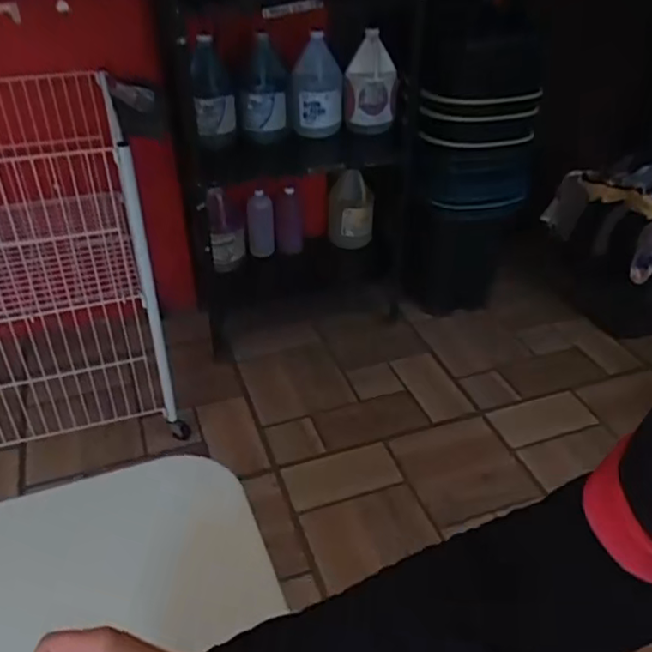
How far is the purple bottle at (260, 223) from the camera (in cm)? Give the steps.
Edge pixels: (259, 189), (262, 258)
True size ≈ 20.9 cm
Size in pixels = √((262 - 259)² + (258 - 189)²) = 69 px
Focal length ≈ 620 px
Distance = focal length × true size / size in pixels = 620 × 20.9 / 69 = 187.8 cm
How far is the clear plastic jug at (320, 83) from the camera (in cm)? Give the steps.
Edge pixels: (316, 29), (316, 138)
True size ≈ 29.5 cm
Size in pixels = 138 - 29 = 109 px
Distance = focal length × true size / size in pixels = 620 × 29.5 / 109 = 167.8 cm
